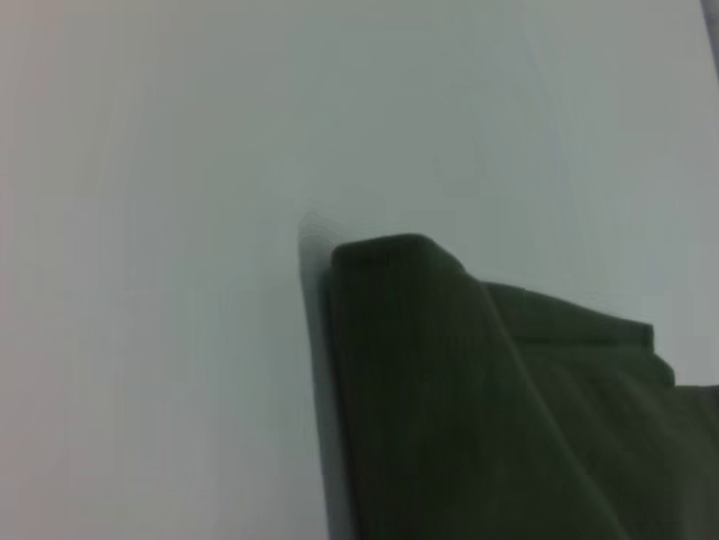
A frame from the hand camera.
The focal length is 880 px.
Input: Is the spot at column 661, row 85 less than 0.27 m away from where the picture was taken? True or false?
Output: False
Input: How far is the spot at column 698, row 344 from where the picture was taken in meters?
Output: About 0.519 m
Input: Length of the straight line joining the spot at column 661, row 85 and the spot at column 705, row 16 in meters?
Output: About 0.285 m
Input: So how far is the spot at column 698, row 344 from the spot at column 113, row 433 in meters?
Output: About 0.436 m
